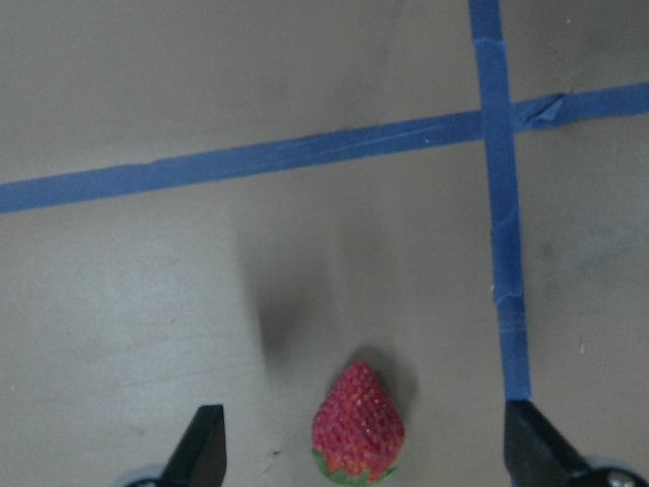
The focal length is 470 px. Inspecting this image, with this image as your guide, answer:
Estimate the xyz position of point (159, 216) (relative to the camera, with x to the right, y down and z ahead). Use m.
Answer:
(-0.058, -0.010, 0.163)

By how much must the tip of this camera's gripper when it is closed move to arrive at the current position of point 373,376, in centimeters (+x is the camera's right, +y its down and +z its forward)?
(0.5, -1.0, 0.9)

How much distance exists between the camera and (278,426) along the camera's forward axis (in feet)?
0.585

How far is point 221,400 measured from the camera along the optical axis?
0.176 metres

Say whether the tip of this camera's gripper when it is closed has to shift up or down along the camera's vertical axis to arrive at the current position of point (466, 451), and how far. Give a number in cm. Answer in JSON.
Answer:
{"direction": "down", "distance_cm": 2.2}

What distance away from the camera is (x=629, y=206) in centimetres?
16.5

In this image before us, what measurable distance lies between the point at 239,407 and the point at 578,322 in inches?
5.08

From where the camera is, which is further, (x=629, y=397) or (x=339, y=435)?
(x=629, y=397)

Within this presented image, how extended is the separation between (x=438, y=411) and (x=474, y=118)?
0.354ft

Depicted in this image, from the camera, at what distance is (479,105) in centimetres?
15.8

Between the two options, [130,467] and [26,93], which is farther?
[130,467]

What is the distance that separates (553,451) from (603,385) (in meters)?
0.079

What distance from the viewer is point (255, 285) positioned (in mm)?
168

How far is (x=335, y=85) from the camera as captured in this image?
0.157 metres

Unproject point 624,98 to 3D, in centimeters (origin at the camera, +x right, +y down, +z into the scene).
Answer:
(10.1, -4.9, 15.9)

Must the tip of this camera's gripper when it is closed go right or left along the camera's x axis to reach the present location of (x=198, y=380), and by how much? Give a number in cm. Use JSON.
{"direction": "left", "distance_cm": 5.9}

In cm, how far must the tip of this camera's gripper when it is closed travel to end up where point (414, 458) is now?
3.9

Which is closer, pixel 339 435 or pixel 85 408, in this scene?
pixel 339 435

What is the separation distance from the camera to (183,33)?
0.153m

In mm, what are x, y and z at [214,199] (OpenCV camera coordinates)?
(-38, -16, 163)

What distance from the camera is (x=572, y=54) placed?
0.511 ft

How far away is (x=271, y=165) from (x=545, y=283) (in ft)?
0.348

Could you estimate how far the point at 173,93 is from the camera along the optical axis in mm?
156

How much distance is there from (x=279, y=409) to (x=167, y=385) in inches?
1.67

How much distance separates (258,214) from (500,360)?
104 mm
